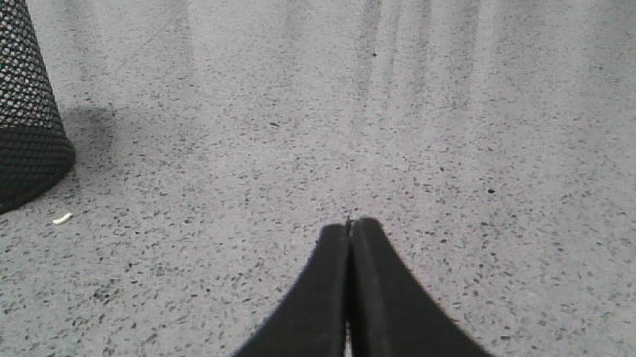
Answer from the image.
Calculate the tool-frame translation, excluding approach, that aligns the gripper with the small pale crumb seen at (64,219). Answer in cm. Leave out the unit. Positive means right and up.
[-12.5, -5.4]
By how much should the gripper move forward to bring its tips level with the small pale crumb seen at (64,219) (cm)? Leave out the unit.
10.8
